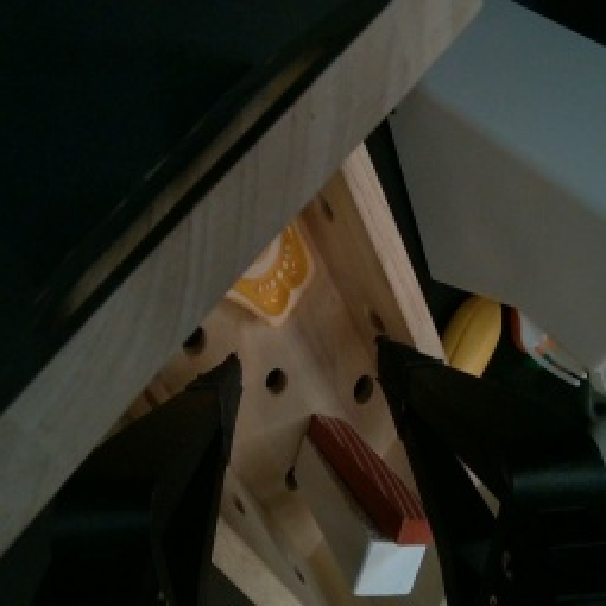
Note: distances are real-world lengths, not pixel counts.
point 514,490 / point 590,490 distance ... 1.5 cm.
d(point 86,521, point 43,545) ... 14.4 cm.
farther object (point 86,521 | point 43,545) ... Point 43,545.
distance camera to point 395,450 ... 24.8 cm.
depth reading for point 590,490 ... 7.2 cm.
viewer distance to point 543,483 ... 7.1 cm.
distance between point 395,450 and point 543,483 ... 18.3 cm.
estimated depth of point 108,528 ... 6.8 cm.
